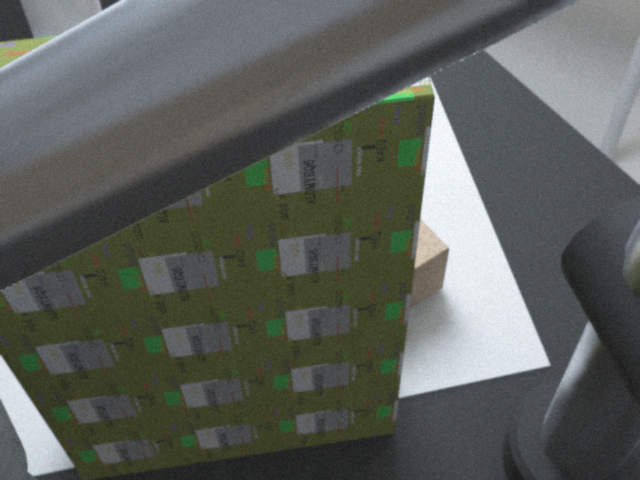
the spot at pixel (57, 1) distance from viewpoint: 65cm
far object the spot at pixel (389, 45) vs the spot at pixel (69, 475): The spot at pixel (69, 475)
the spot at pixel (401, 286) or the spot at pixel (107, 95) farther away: The spot at pixel (401, 286)
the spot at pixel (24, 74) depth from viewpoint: 20cm
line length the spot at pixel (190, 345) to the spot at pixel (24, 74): 23cm
